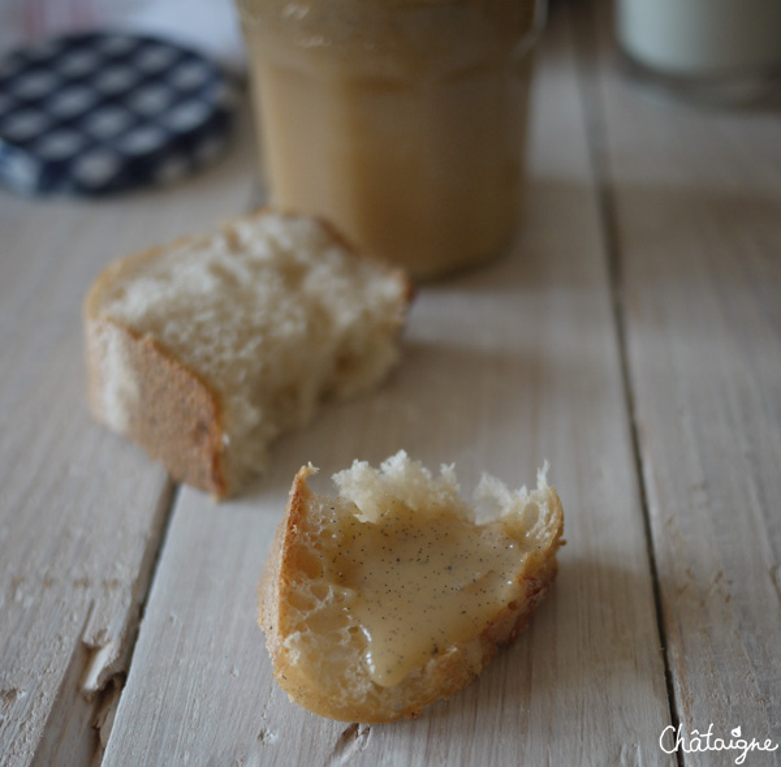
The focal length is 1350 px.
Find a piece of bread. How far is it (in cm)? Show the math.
Position in the image: (236, 340)
Opposite edges: (90, 400), (402, 275)
Size in the image = sqrt((402 - 90)^2 + (400 - 275)^2) = 336 px
Physical size: about 7.6 cm
Depth = focal length * physical size / size in the image = 1350 * 7.6 / 336 = 30.5 cm
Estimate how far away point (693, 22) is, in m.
0.384
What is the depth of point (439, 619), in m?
0.248
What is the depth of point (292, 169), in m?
0.343
